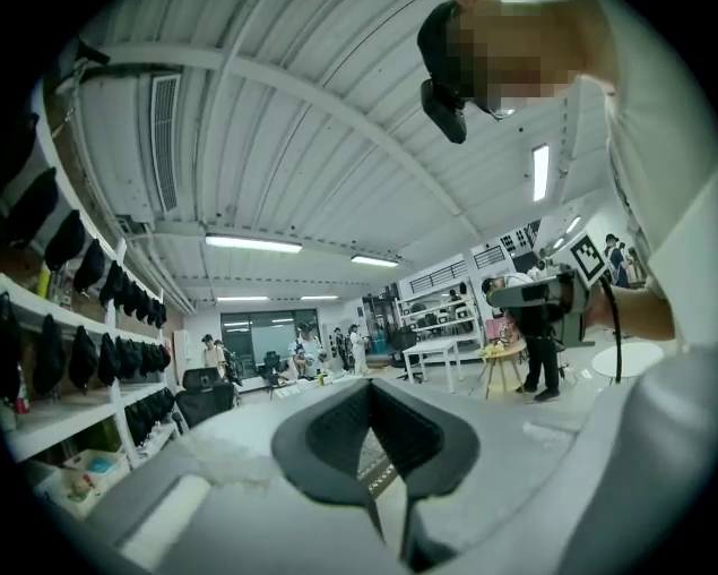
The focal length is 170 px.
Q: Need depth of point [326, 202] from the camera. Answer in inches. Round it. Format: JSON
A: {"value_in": 78}
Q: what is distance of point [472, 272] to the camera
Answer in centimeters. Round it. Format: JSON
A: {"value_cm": 339}
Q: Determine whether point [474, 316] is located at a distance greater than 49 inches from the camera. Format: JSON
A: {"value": true}
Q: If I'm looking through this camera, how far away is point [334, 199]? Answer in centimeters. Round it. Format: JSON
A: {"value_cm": 201}
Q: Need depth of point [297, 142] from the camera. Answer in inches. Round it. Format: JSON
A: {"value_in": 48}
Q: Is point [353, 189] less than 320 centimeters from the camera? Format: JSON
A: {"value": true}
